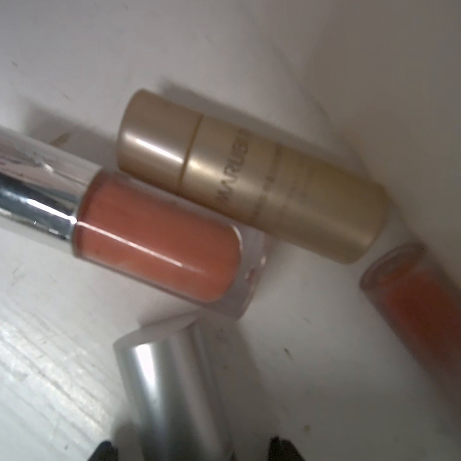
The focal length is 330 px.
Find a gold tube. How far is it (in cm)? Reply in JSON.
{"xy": [205, 159], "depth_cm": 7.6}
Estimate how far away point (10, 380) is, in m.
0.092
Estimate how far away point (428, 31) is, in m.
0.085
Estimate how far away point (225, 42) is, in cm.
8.6
